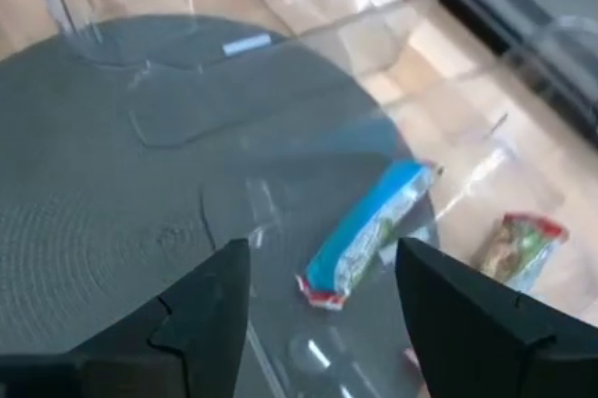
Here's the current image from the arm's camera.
Prompt: Which direction in the camera image, left or right, would you advise sending the gripper so it ends up nearer the green-red bar at pixel (519,250)?
Response: right

Prompt: To place a cup beside the blue bar at pixel (369,232) on the side away from the green-red bar at pixel (519,250), should it go left or right of the blue bar at pixel (369,232) in the image?
Response: left

